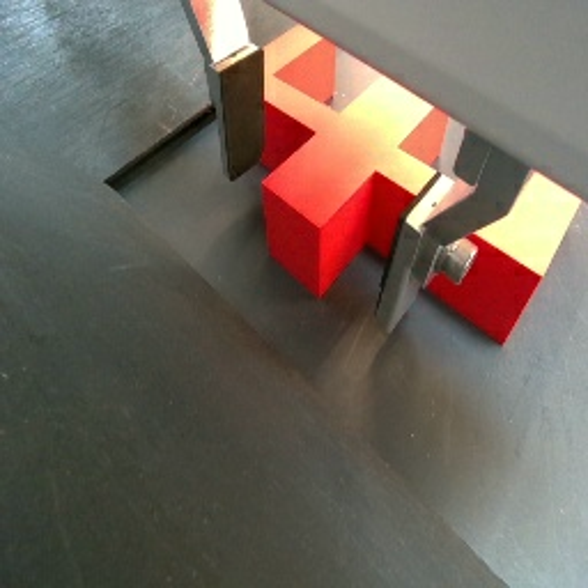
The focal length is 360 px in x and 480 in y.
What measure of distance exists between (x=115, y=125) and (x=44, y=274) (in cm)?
12.6

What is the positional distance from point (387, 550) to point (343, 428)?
3.6 cm

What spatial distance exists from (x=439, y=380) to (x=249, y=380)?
0.234 feet

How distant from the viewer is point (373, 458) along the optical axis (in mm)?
103

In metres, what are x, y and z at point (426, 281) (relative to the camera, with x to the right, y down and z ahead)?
(0.042, -0.003, 0.109)

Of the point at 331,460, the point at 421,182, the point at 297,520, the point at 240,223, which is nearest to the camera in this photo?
the point at 297,520

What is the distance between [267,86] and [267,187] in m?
0.058

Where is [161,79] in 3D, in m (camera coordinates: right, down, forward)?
(-0.069, -0.090, 0.197)

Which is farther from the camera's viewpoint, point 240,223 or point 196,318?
point 240,223

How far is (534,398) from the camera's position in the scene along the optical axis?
0.404 feet

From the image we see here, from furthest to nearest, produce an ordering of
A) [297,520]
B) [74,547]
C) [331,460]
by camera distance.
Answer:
[331,460], [297,520], [74,547]

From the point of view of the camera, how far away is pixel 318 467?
3.27 inches

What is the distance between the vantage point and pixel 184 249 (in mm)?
165

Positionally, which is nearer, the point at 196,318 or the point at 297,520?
the point at 297,520

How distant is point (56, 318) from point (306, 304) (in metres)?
0.093

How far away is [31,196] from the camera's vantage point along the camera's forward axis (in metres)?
0.112

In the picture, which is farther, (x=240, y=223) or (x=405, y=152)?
(x=240, y=223)

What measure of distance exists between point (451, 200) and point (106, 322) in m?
0.088

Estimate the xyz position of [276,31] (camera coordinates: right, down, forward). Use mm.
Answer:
(-7, -131, 235)

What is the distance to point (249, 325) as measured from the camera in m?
0.134

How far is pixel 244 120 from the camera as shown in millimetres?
146

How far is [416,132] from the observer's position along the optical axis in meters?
0.156

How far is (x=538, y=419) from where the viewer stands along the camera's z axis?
120mm
